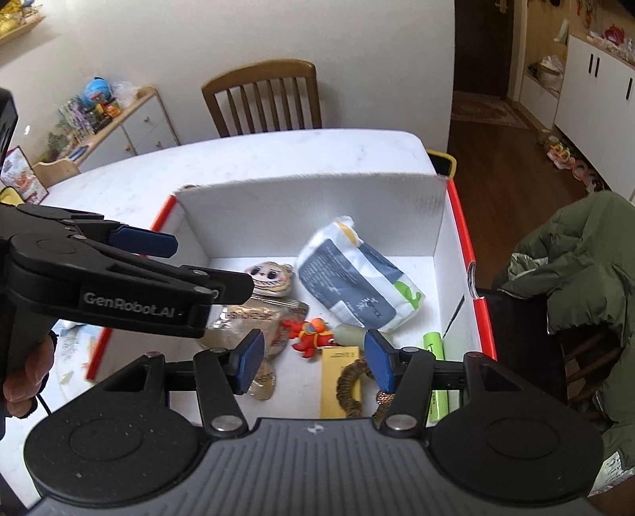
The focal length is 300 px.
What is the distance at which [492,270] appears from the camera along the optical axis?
114.2 centimetres

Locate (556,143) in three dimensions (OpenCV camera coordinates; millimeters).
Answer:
(1800, -907, 1518)

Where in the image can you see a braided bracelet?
(348,385)

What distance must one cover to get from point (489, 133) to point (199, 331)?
7.964 feet

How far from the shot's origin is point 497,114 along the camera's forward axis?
198.0 centimetres

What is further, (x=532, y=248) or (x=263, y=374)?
(x=532, y=248)

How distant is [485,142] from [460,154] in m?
0.318

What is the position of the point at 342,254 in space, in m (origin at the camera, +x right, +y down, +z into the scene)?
(0.024, -0.009, 0.258)

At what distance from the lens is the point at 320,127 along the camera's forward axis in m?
1.072

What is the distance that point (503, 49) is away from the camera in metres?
1.757

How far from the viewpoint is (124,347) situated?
8.25 inches

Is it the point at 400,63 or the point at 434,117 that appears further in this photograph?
the point at 434,117

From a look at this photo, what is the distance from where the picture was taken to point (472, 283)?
18.3 centimetres

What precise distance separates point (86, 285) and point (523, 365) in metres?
0.676

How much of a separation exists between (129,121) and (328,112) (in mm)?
845

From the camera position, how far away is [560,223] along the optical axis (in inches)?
17.66

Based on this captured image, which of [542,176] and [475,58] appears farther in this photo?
[475,58]

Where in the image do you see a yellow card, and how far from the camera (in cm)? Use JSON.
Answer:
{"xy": [341, 357], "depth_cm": 23.3}

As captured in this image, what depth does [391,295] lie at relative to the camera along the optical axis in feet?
0.809
